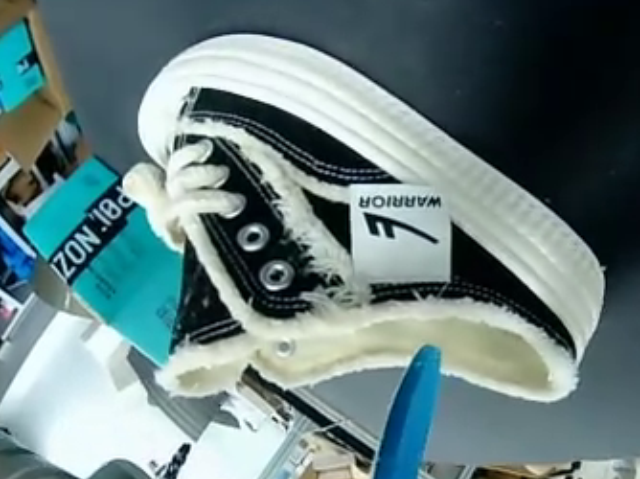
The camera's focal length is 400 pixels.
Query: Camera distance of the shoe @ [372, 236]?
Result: 0.135 metres
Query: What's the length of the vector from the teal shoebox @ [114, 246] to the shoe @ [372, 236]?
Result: 0.418 metres
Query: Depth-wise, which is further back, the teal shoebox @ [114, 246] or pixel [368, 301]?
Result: the teal shoebox @ [114, 246]
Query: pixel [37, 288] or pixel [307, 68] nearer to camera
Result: pixel [307, 68]
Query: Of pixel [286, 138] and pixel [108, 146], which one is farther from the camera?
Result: pixel [108, 146]
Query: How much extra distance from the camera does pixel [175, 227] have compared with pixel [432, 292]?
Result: 0.038 metres
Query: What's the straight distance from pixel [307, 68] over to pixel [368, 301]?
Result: 0.101 metres
